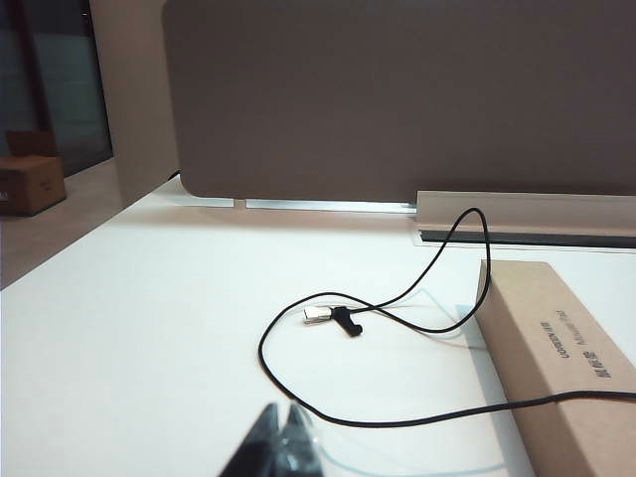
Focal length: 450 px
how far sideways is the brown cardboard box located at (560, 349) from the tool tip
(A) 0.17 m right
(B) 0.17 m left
A
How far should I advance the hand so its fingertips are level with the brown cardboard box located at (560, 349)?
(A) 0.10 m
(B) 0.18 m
B
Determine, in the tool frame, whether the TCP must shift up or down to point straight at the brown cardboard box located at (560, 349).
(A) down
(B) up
A
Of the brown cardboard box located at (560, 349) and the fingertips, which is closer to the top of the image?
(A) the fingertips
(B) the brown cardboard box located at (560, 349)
B
